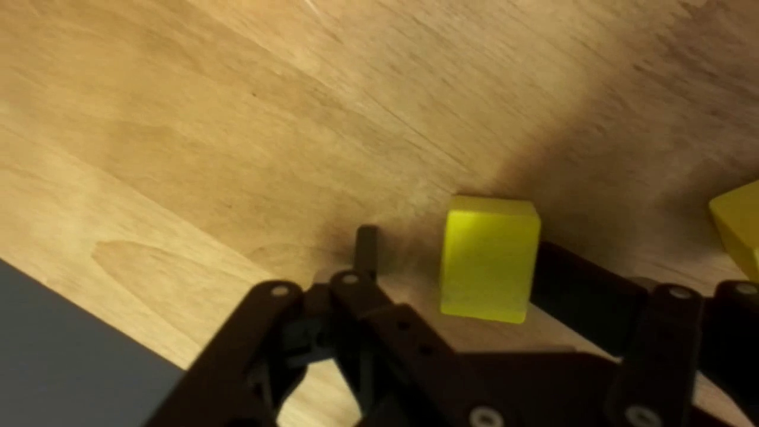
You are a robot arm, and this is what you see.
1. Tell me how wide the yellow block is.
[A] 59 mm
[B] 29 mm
[B] 29 mm
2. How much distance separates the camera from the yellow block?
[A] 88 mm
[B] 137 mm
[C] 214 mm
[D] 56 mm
[B] 137 mm
